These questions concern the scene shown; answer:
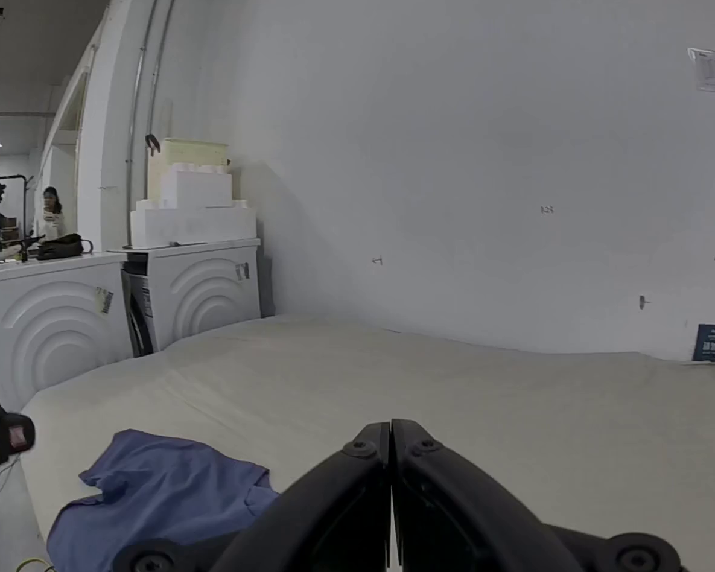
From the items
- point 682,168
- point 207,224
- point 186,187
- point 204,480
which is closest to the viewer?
point 204,480

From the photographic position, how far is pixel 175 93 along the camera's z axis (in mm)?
1849

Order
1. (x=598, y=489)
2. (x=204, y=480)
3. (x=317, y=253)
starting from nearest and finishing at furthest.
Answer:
(x=598, y=489) → (x=204, y=480) → (x=317, y=253)

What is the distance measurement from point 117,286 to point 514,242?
1.38 m

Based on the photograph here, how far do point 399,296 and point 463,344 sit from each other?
340mm

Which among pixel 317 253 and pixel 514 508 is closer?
pixel 514 508

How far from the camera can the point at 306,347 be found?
110.3 cm

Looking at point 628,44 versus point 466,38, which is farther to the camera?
point 466,38

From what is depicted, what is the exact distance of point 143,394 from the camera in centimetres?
75.4

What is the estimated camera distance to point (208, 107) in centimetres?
193.7

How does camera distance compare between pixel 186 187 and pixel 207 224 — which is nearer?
pixel 186 187

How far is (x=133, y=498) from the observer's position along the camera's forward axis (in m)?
0.41

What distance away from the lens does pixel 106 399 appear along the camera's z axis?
709 mm

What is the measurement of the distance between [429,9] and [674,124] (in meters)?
1.02

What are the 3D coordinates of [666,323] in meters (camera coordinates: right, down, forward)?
(0.973, 0.130, 0.784)

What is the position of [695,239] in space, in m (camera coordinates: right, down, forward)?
(1.034, -0.136, 0.694)

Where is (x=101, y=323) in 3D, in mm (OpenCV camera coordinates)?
(-891, 134, 979)

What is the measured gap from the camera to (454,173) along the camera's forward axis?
3.711 ft

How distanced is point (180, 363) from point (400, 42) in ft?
4.67

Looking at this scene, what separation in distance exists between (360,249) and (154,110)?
5.485 feet

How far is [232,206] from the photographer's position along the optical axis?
4.924 ft

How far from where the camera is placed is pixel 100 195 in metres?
1.59

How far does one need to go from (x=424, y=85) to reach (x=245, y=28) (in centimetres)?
138.1
